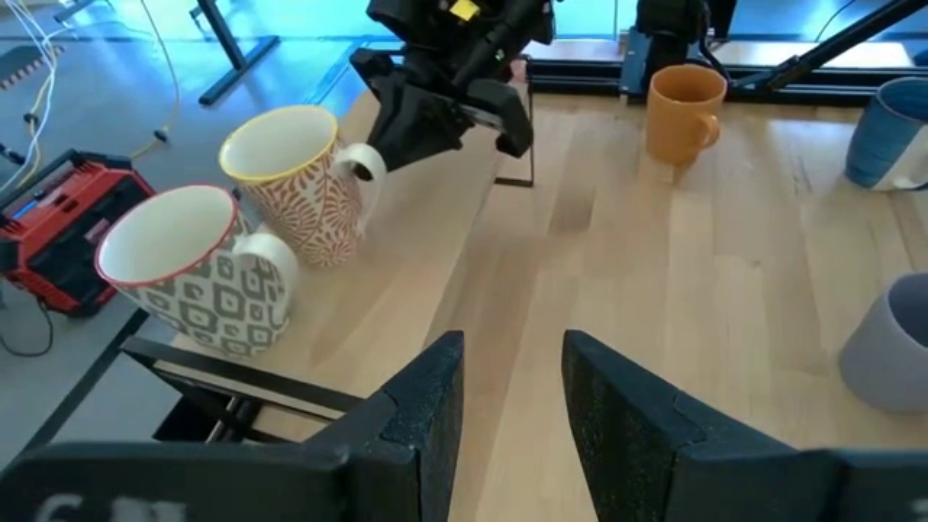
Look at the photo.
- Pushing a blind up over this picture from the bottom, which disappears first: the red-rimmed mug at (196, 268) or the pushed mug at (300, 174)? Answer in JSON.
- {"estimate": "the red-rimmed mug"}
- Printing this photo line by line beginning at the top, would the red-rimmed mug at (196, 268) start printing earlier than the pushed mug at (300, 174)? Answer in JSON.
- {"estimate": "no"}
- Reading the camera's view from left to right, is the gripper reached after the pushed mug at (300, 174)? Answer in JSON.
- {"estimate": "yes"}
